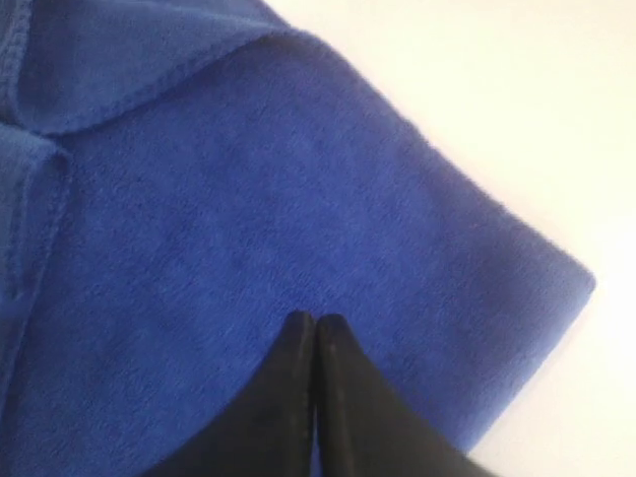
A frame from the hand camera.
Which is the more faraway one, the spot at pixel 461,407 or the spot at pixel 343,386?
Farther: the spot at pixel 461,407
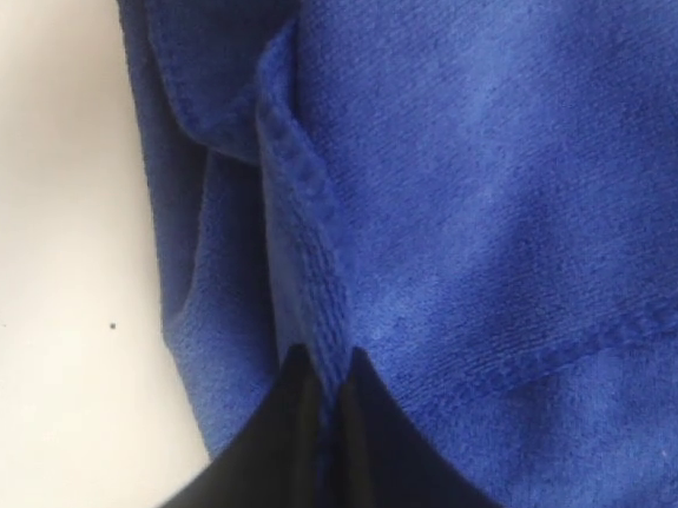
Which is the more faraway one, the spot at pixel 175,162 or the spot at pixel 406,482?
Farther: the spot at pixel 175,162
